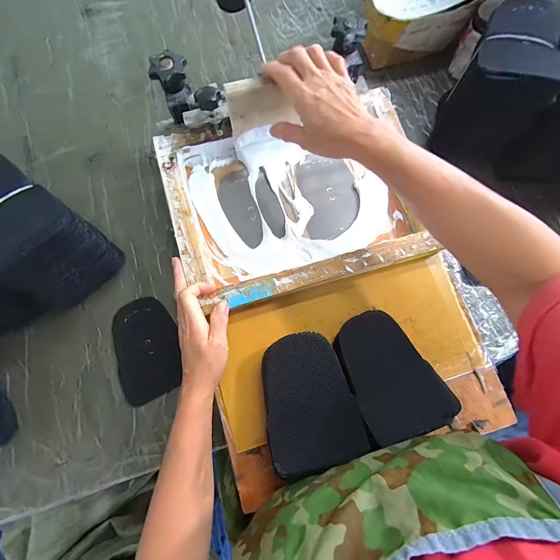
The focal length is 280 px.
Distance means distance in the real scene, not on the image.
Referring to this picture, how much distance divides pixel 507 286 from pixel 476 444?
0.142 meters

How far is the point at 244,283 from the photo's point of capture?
14.63 inches

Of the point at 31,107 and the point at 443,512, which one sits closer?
the point at 443,512

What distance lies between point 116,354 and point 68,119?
1.416 feet

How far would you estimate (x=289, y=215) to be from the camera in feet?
1.371

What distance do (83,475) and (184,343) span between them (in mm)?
236

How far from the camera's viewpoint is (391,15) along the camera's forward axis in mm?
469

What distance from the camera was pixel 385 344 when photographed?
13.77 inches

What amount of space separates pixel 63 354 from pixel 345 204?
46.9 cm

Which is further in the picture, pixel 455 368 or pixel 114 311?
pixel 114 311

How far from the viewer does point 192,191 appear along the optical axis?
420 mm

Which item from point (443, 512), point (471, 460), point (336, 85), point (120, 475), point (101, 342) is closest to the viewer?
point (443, 512)

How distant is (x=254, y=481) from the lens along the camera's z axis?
13.55 inches

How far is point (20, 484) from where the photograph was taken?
379 millimetres

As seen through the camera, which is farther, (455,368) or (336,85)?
(455,368)

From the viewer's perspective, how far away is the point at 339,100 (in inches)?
11.48

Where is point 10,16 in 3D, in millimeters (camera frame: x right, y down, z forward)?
(-519, -507, 549)

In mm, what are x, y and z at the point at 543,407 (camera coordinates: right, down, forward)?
(206, 99, 222)

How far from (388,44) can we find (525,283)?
493mm

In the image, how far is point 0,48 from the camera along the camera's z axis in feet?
1.756

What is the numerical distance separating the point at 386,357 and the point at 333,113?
279mm

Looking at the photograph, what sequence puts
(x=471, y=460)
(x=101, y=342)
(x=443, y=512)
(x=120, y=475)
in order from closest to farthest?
1. (x=443, y=512)
2. (x=471, y=460)
3. (x=120, y=475)
4. (x=101, y=342)

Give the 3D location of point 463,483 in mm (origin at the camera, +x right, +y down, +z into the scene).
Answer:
(122, 135, 188)
